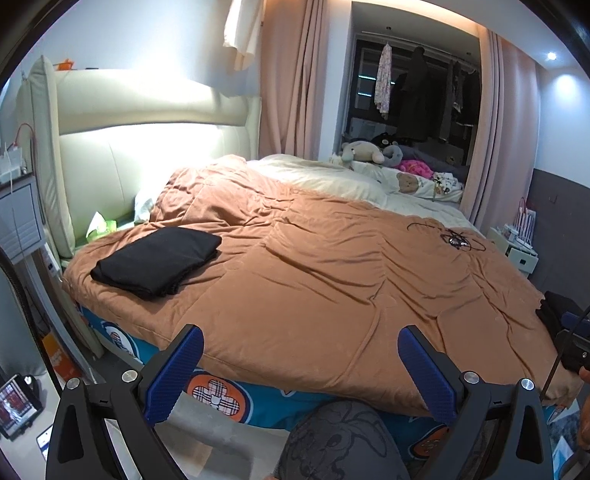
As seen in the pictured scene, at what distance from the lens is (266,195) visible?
42.29 inches

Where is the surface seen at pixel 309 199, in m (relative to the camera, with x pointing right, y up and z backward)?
(0.070, 0.197, -1.142)

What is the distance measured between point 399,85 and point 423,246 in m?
1.762

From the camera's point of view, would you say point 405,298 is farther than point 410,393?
Yes

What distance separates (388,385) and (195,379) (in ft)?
1.247

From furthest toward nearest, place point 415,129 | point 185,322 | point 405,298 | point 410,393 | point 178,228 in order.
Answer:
point 415,129 → point 178,228 → point 405,298 → point 185,322 → point 410,393

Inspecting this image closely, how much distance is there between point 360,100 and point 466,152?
1.376 m

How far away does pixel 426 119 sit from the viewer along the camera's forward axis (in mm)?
1689

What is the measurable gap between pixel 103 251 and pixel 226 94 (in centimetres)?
129.1

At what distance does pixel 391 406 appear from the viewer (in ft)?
0.949

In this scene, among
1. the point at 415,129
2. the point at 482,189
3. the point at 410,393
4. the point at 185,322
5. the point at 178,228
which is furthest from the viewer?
the point at 415,129

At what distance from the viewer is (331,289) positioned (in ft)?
1.689

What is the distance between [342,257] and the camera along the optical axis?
0.659 meters

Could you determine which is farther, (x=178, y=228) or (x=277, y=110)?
(x=277, y=110)

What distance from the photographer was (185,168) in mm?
808

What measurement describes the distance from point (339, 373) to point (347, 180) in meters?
1.160

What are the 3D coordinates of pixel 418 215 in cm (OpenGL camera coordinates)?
(70.3, 15.1, -120.4)

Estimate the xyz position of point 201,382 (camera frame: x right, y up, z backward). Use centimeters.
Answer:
(-19.9, -29.4, -39.6)

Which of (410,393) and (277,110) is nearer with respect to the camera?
(410,393)

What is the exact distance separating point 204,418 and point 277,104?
6.682 ft

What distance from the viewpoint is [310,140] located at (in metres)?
1.746

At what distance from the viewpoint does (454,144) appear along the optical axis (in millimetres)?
2081

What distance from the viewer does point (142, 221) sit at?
29.02 inches
